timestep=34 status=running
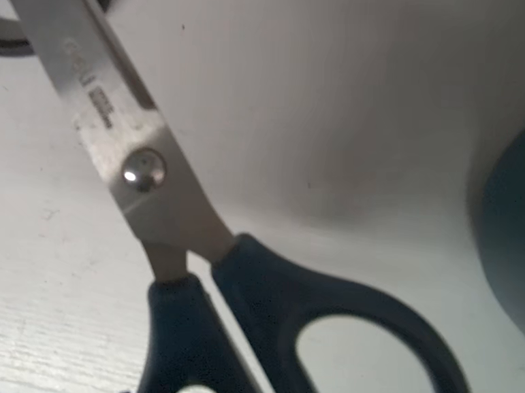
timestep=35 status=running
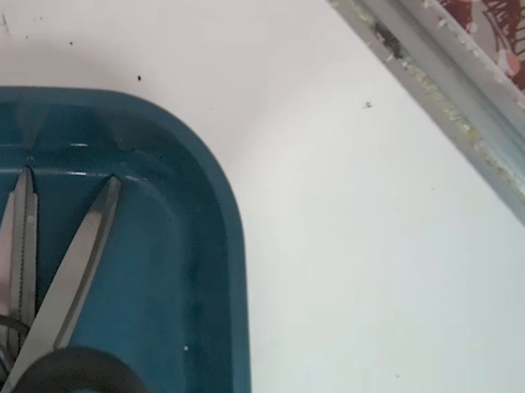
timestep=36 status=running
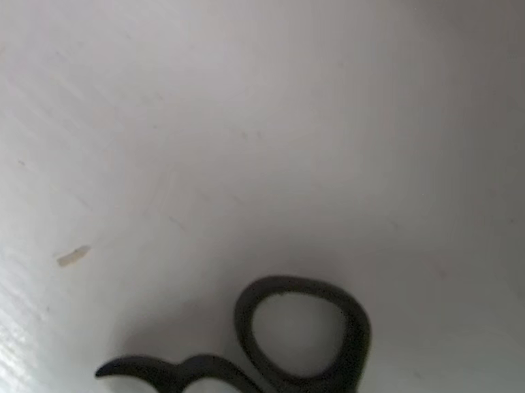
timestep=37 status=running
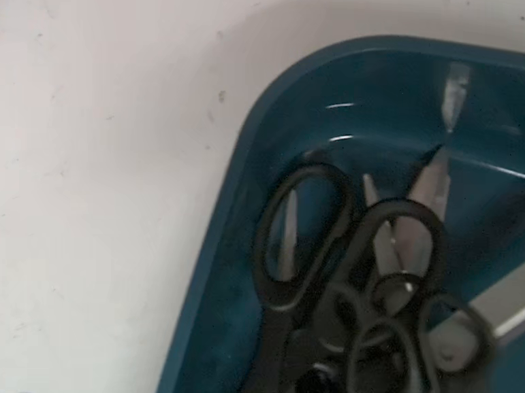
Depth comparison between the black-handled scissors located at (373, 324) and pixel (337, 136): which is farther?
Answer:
pixel (337, 136)
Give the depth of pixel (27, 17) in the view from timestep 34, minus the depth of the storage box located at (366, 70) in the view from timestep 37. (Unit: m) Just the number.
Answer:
-0.129
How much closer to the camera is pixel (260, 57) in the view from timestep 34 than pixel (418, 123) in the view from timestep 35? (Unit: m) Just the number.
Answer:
0.085
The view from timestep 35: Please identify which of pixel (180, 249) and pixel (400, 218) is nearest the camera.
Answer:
pixel (180, 249)
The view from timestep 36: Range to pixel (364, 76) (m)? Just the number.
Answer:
0.106
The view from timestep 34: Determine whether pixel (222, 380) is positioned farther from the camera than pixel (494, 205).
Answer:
no
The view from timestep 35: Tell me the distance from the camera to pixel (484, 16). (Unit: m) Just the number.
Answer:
0.299
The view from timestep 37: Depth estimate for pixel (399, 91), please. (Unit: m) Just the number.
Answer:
0.205
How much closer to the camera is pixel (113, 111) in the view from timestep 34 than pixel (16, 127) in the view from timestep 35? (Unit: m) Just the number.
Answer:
0.088
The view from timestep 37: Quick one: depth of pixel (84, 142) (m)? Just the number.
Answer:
0.239
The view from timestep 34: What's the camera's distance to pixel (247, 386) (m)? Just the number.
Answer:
0.088
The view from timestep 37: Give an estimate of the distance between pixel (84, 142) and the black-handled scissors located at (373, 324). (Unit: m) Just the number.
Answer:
0.161
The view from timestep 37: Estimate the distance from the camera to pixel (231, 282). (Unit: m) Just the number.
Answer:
0.199
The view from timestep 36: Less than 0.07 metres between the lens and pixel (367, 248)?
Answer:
no
